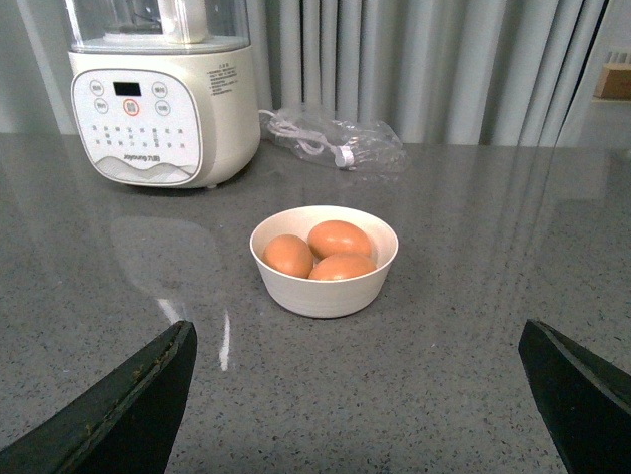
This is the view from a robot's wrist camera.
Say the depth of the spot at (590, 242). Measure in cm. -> About 41.8 cm
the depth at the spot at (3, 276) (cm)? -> About 36.3 cm
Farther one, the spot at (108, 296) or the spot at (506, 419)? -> The spot at (108, 296)
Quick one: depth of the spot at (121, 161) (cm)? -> About 47.8 cm
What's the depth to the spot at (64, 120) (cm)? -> About 77.2 cm
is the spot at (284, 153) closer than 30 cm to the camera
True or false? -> False
